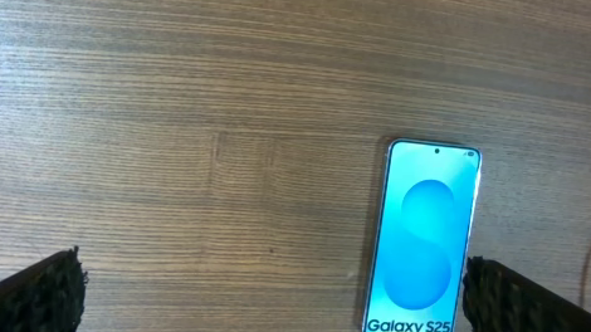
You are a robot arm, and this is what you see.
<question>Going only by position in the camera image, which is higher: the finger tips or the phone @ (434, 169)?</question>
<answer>the phone @ (434, 169)</answer>
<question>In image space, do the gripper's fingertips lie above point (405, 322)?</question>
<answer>yes</answer>
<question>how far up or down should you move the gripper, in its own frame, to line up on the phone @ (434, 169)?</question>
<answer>down: 76 mm</answer>
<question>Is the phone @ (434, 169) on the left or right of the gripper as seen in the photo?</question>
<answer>right</answer>
